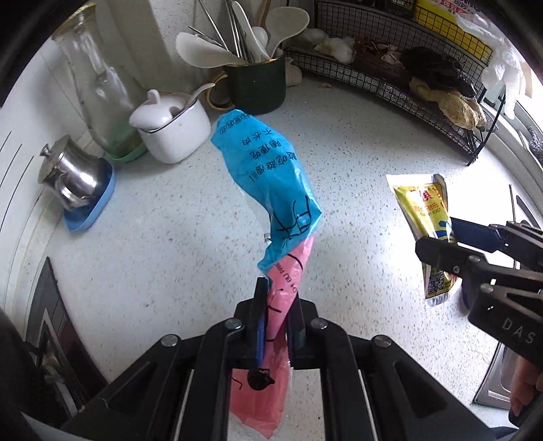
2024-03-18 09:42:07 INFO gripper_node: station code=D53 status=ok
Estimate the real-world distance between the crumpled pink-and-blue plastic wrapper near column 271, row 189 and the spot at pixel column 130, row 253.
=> 0.18 m
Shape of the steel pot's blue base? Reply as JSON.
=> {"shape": "round"}
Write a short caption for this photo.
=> Two grippers hold plastic packaging above a speckled kitchen counter.
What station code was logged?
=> D53
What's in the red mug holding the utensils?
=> The mug is dark, not red; it holds spoons and other utensils.
